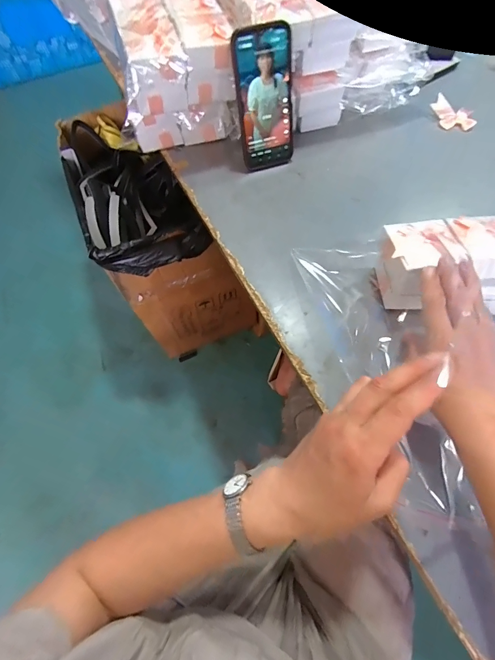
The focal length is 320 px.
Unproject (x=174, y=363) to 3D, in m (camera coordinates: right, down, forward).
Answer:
(-0.267, 0.123, 1.178)

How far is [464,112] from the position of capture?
55.4 cm

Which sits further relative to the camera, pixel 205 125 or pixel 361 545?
pixel 205 125

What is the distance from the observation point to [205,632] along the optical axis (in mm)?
278

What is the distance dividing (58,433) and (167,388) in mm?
435

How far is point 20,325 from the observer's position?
54.98 inches

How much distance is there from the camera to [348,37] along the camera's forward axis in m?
0.456

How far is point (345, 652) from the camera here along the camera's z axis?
334mm

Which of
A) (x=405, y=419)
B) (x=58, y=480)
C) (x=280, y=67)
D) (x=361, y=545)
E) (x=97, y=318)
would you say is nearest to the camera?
(x=405, y=419)

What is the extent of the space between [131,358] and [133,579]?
1.011 metres

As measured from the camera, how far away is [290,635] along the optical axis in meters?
0.321

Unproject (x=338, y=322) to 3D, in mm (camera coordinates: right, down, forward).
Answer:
(112, -9, 399)

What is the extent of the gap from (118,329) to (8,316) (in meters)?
0.561

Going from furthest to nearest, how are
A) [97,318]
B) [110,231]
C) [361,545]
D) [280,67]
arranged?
[97,318] → [110,231] → [280,67] → [361,545]

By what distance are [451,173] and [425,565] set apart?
541 mm

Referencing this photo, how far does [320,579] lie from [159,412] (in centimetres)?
84.8

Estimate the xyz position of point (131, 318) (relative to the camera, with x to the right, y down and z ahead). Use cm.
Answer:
(-43.5, -4.1, 121.5)

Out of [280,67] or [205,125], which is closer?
[280,67]

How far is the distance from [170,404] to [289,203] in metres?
0.859

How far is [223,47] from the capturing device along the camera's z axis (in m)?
0.415

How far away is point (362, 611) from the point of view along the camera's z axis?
0.360m

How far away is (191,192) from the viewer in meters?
0.510

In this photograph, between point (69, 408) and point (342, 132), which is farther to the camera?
point (69, 408)
